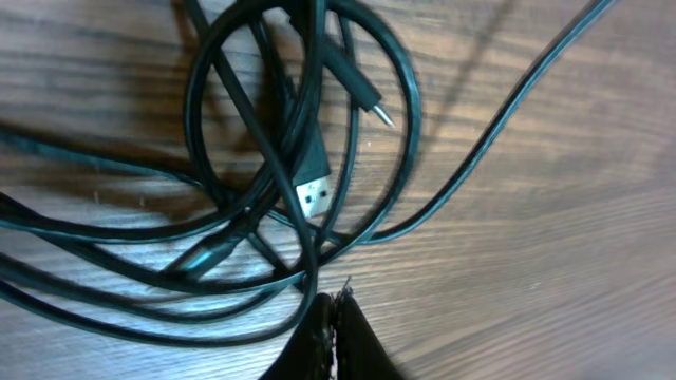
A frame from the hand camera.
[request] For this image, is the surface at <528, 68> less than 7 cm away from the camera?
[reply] no
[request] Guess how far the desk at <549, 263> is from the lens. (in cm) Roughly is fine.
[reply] 22 cm
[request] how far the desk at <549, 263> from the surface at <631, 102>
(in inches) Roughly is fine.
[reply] 4 in
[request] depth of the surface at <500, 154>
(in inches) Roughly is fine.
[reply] 7 in
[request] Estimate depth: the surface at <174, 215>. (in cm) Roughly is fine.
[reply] 12 cm
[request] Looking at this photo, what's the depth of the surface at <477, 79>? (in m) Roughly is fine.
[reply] 0.15 m
